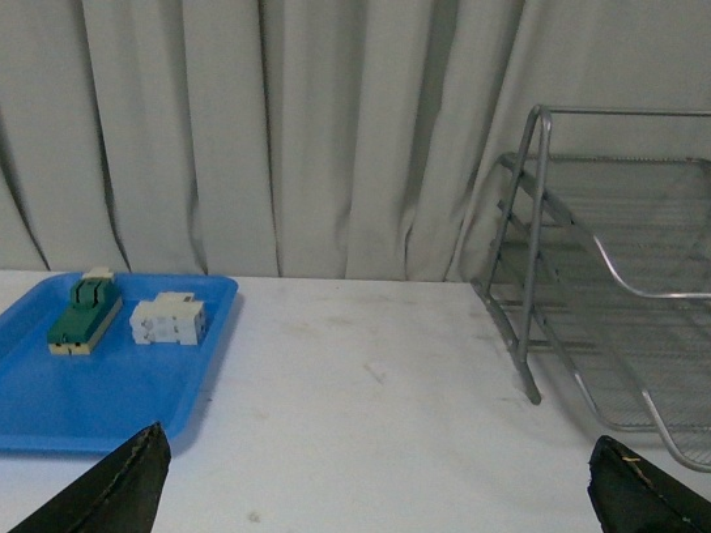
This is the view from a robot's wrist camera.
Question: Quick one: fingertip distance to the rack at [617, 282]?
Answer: 375 millimetres

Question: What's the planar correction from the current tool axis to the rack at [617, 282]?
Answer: right 219 millimetres, then down 106 millimetres

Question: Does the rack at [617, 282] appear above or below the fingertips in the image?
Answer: above

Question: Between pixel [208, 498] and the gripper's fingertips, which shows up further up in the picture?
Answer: the gripper's fingertips

